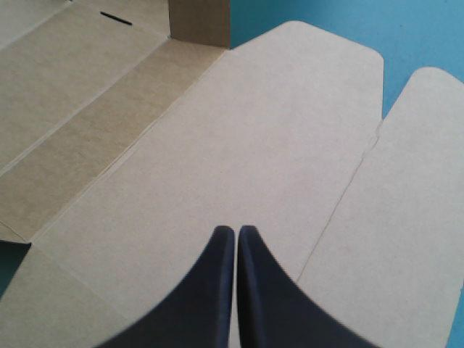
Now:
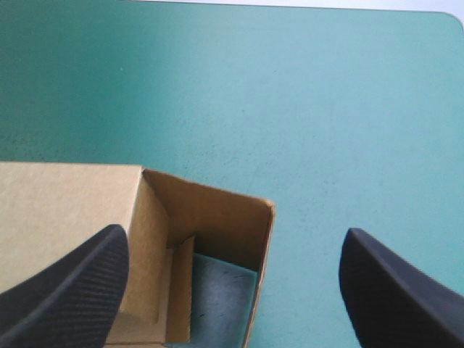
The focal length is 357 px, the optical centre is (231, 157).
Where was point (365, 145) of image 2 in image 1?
out of view
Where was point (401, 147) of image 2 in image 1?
out of view
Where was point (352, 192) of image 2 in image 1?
out of view
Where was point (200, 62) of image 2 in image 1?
out of view
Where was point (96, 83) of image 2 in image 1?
out of view
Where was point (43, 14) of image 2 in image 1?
out of view
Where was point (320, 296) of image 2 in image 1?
out of view
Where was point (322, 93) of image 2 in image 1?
out of view
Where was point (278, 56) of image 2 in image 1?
out of view
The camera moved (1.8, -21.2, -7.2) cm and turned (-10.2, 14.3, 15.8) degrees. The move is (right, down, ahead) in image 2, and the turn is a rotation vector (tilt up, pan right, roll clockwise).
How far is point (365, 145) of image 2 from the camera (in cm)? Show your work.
In image 1: out of view, so can't triangulate
Depth: about 49.1 cm
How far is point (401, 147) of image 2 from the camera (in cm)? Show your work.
In image 1: out of view, so can't triangulate
Depth: about 49.0 cm
